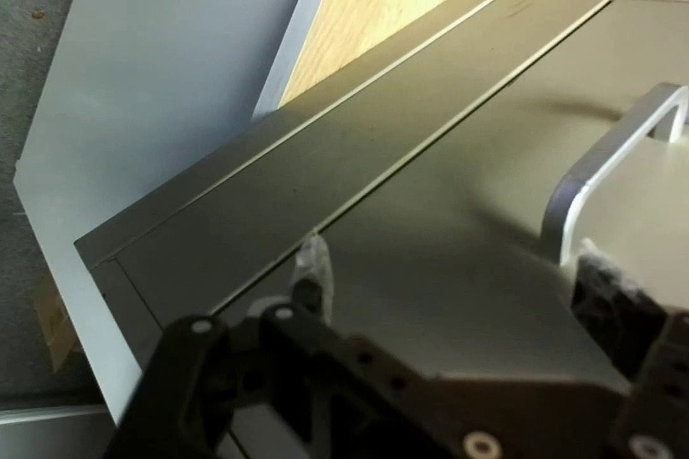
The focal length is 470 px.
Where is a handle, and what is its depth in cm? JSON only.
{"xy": [613, 150], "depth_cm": 16.8}
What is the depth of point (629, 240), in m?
0.180
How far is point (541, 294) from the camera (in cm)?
17.3
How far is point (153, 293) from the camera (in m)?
0.228
